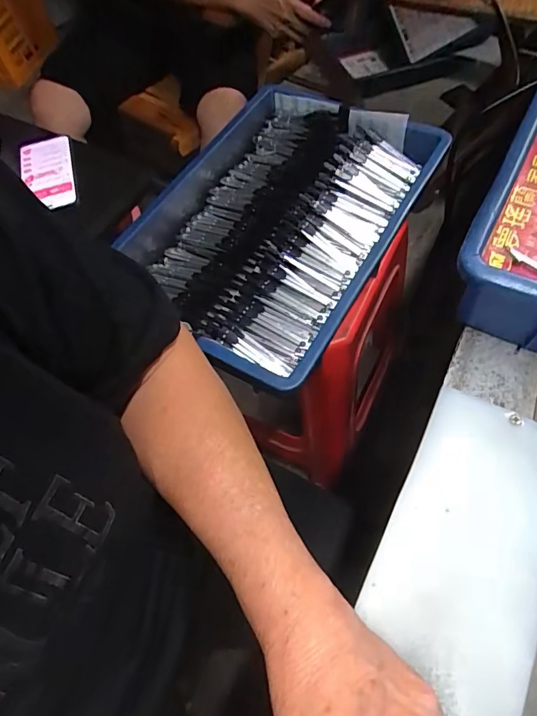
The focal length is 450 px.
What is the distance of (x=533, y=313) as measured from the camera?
28.5cm

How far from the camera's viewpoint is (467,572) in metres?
0.260

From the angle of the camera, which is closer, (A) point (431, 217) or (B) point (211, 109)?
(B) point (211, 109)

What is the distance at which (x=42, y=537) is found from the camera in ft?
0.634

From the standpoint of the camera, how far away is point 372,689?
204 millimetres

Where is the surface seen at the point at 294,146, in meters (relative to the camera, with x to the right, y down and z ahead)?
(0.036, -0.291, 0.626)

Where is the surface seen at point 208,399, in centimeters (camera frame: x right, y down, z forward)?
(-3.9, 2.7, 29.1)

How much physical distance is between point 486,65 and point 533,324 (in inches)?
43.12

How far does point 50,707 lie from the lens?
0.211 meters

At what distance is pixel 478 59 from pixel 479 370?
108.7 cm

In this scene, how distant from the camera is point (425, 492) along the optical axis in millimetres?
282

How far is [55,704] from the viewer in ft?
0.701

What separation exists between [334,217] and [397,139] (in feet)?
0.543

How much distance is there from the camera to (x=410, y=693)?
0.205 m

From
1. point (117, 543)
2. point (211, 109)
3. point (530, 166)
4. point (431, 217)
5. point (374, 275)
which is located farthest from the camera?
point (431, 217)

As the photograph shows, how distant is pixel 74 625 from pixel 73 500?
0.062 m

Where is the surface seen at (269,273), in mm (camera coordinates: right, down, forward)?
(2, -102, 548)

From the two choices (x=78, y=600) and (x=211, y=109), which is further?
(x=211, y=109)

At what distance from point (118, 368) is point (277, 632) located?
0.528 ft

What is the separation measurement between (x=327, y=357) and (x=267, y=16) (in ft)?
1.862

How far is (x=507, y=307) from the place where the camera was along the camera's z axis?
0.957 feet

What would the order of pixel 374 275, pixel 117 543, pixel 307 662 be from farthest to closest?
pixel 374 275 > pixel 117 543 > pixel 307 662

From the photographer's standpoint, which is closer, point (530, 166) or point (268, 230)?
point (530, 166)
